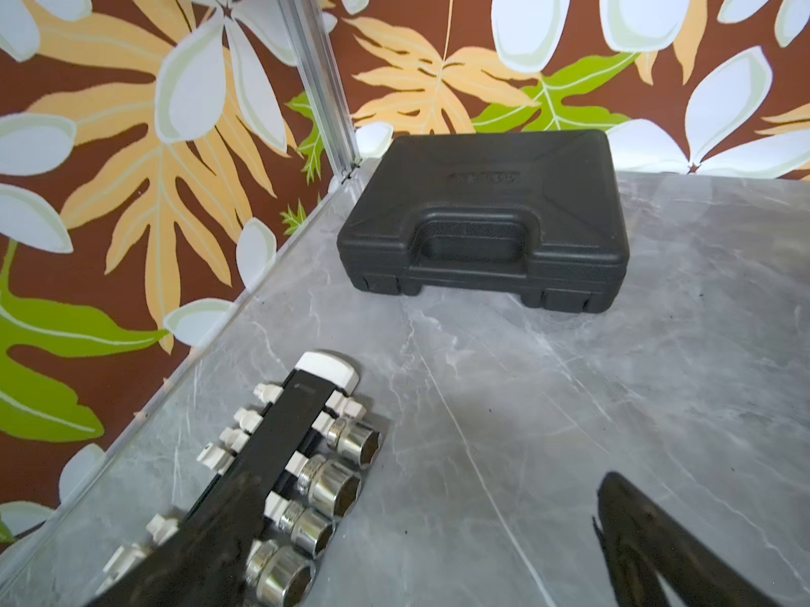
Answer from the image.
| breadth of the black case at [496, 210] | 22.5cm |
| the black case at [496, 210] depth | 28.3cm |
